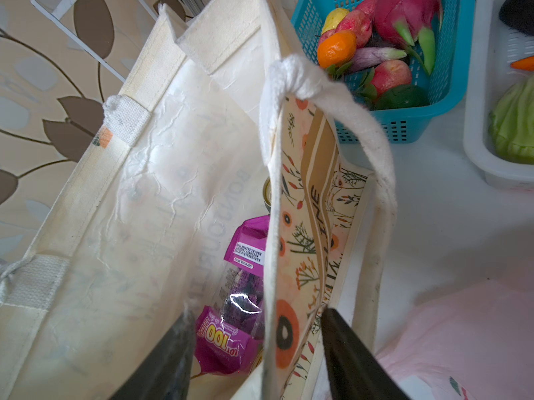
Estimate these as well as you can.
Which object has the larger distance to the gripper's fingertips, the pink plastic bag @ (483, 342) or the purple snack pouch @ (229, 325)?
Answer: pink plastic bag
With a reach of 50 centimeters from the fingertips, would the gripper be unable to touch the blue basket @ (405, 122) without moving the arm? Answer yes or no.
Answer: no
